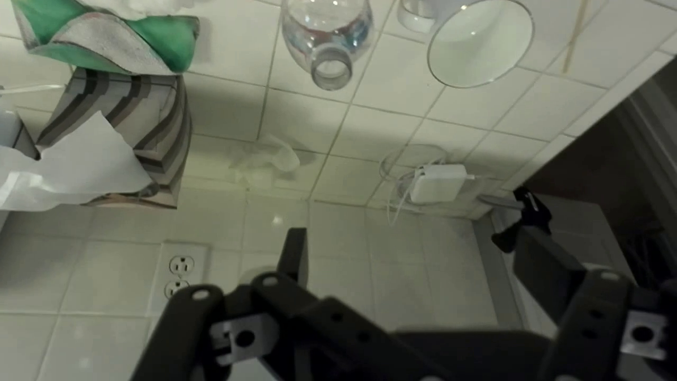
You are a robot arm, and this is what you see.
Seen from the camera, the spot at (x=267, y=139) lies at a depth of 57.8 cm.
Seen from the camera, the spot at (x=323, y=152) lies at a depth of 62.0 cm.
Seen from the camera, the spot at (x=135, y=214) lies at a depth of 61.8 cm.
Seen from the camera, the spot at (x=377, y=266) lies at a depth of 70.0 cm.
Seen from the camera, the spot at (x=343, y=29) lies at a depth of 26.6 cm.
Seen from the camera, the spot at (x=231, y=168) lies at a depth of 59.9 cm.
